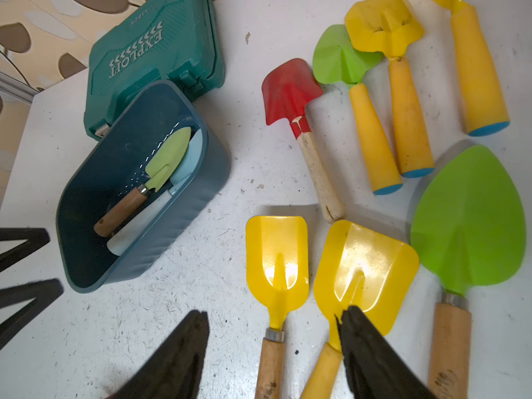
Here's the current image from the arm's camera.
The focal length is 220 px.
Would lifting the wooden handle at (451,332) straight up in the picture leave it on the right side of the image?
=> yes
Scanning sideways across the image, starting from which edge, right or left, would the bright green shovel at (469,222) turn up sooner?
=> right
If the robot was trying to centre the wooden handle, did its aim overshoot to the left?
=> yes
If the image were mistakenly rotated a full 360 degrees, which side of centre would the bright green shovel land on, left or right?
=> right
